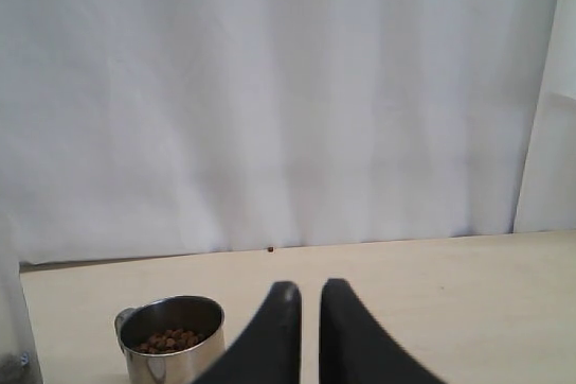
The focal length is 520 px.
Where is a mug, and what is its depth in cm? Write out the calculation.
Position in the image: (158, 376)
Opposite edges: (127, 362), (222, 338)
Size in pixels = √((222 - 127)² + (362 - 338)²) = 98 px
Real size ≈ 7.3 cm
Distance = focal length · real size / size in pixels = 520 · 7.3 / 98 = 38.7 cm
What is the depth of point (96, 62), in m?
0.628
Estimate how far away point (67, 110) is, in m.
0.644
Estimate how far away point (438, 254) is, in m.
0.693
